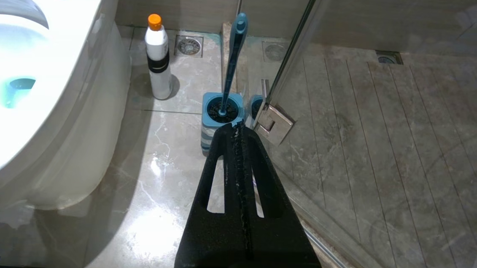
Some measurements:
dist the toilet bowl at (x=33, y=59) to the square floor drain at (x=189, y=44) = 52.6 cm
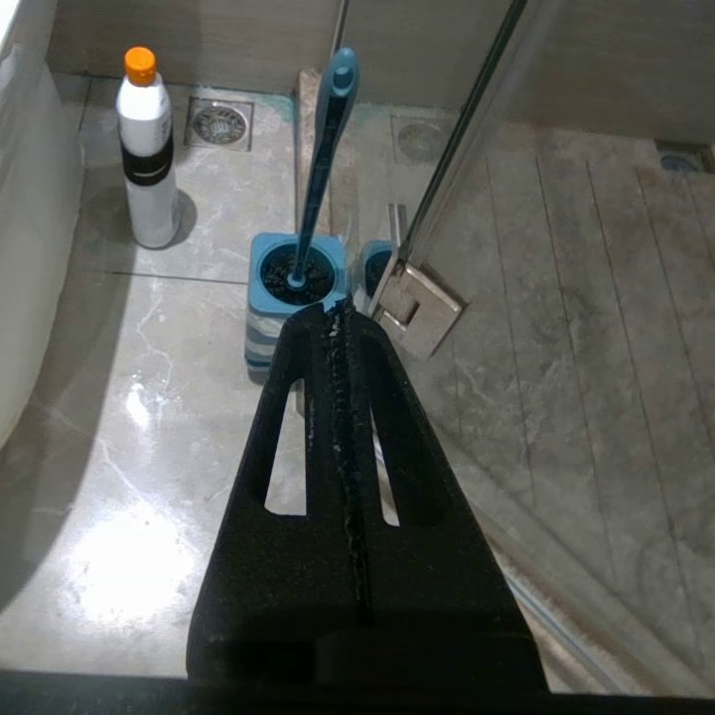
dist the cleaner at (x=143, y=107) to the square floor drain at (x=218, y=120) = 31.6 cm
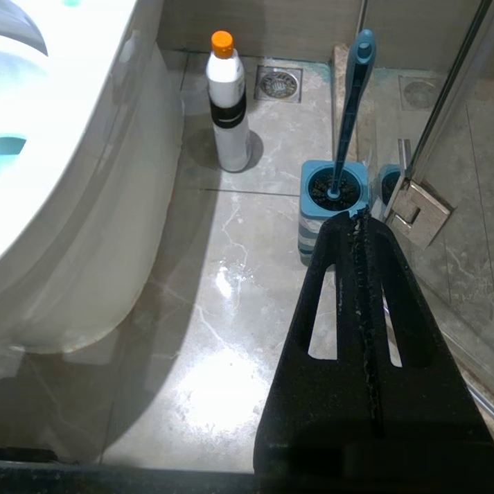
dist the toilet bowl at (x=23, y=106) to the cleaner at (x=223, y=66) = 26.6 cm
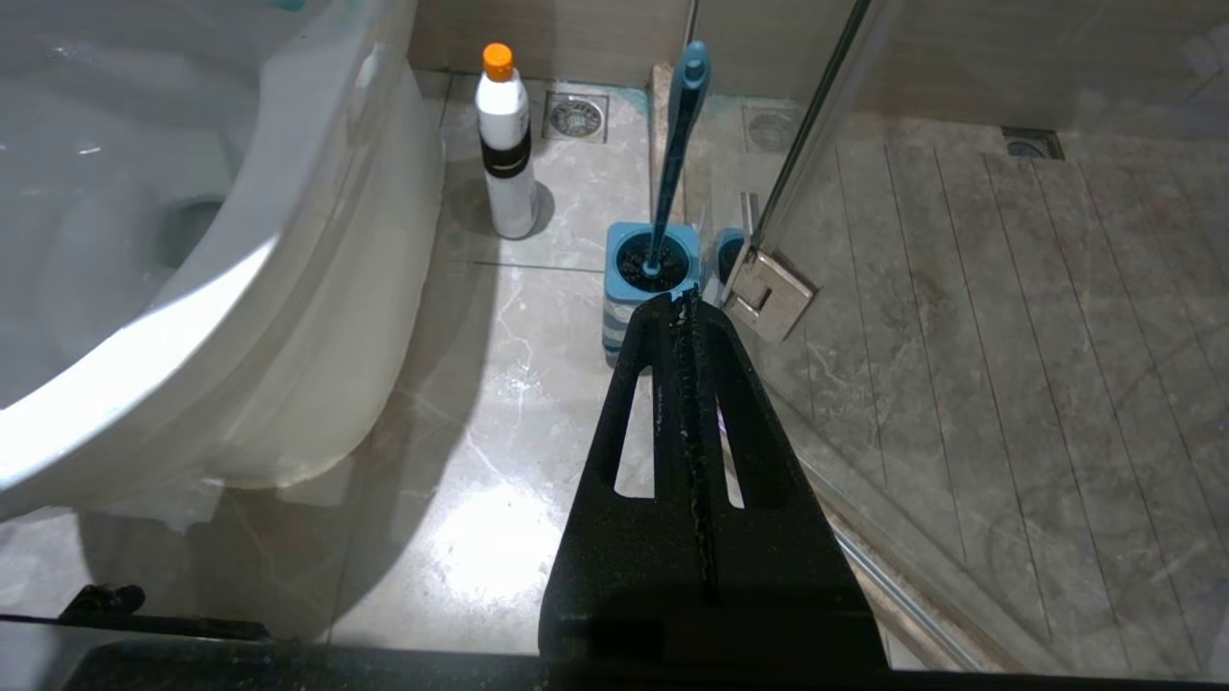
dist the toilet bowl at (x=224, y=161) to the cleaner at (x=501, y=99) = 27.1 cm
